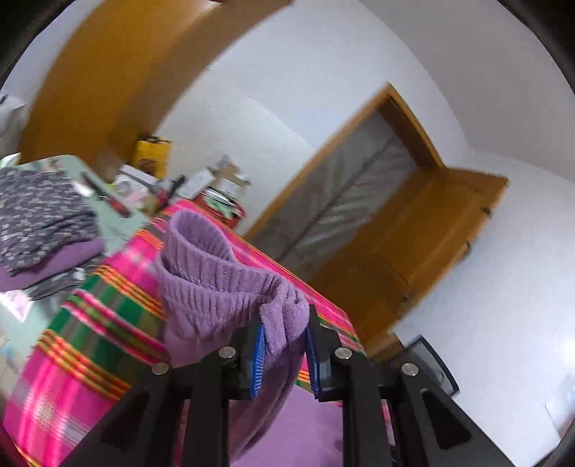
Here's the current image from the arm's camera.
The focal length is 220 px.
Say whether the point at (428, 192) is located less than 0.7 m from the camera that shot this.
nope

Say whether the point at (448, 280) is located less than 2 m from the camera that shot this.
yep

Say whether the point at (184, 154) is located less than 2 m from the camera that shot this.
yep

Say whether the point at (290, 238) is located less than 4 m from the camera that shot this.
yep

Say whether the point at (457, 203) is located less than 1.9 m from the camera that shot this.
yep

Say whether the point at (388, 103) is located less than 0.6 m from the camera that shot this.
nope

